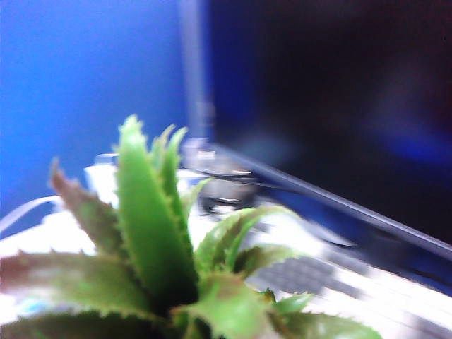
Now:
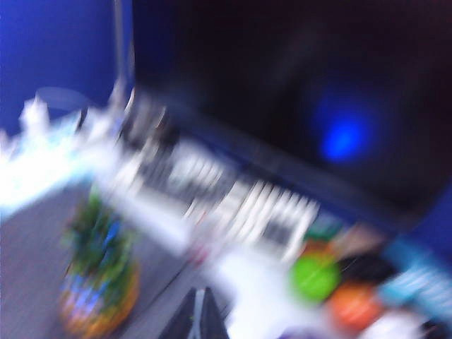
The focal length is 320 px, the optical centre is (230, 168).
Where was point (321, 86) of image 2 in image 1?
out of view
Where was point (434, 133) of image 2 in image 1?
out of view
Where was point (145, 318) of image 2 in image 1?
out of view
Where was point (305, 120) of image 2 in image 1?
out of view
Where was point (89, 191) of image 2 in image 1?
hidden
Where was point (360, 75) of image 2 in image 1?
out of view
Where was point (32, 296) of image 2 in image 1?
out of view
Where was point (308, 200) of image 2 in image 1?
out of view
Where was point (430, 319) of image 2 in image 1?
out of view
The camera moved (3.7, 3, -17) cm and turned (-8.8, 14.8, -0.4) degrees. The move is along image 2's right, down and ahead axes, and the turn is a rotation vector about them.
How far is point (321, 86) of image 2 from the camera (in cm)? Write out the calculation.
Same point in image 1: out of view, so can't triangulate
Estimated depth ≈ 48.9 cm
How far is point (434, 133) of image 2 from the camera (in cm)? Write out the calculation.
Same point in image 1: out of view, so can't triangulate
Estimated depth ≈ 44.0 cm
